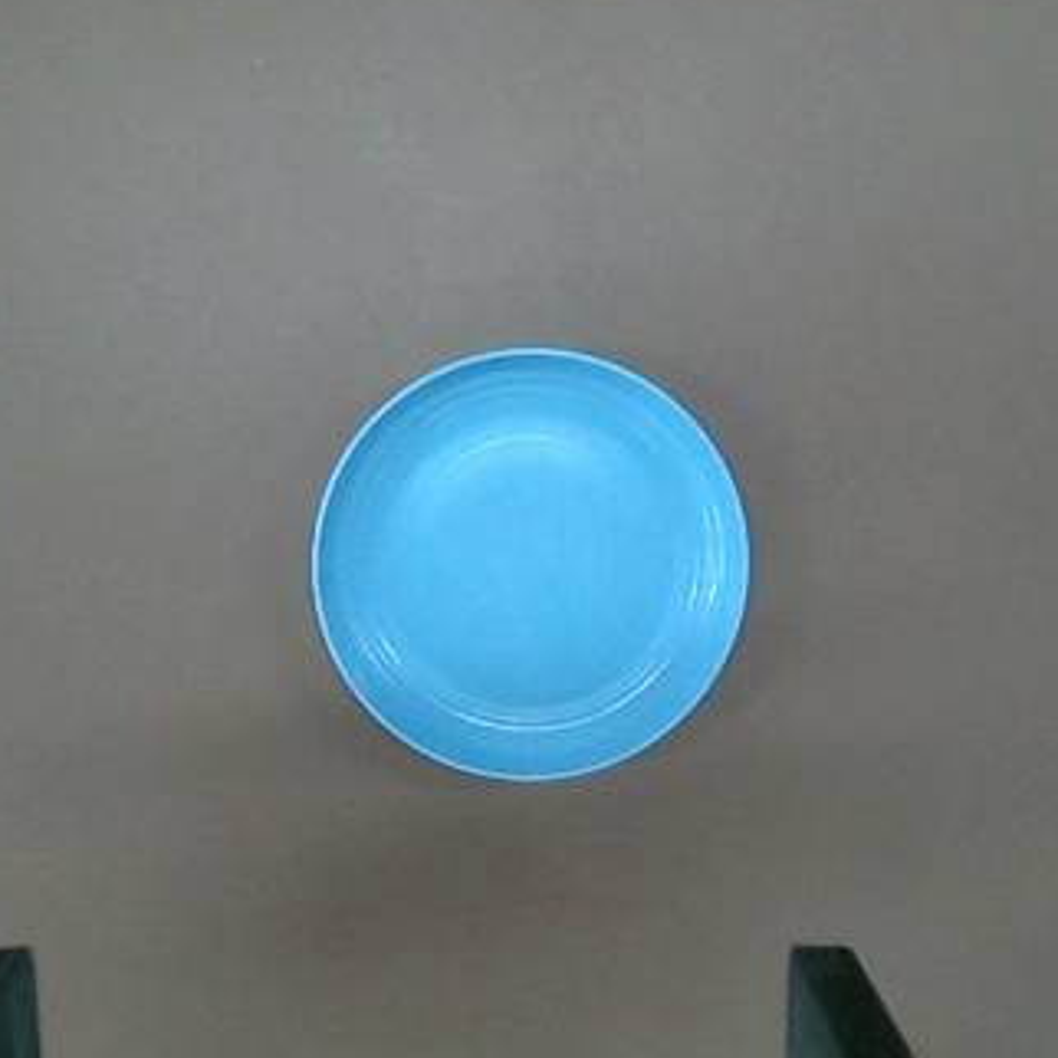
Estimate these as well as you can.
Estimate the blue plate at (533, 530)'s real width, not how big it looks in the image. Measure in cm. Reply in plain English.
The blue plate at (533, 530) measures 19.6 centimetres across.
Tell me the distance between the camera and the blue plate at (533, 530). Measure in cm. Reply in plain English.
The blue plate at (533, 530) appears at a camera distance of 59.2 centimetres.
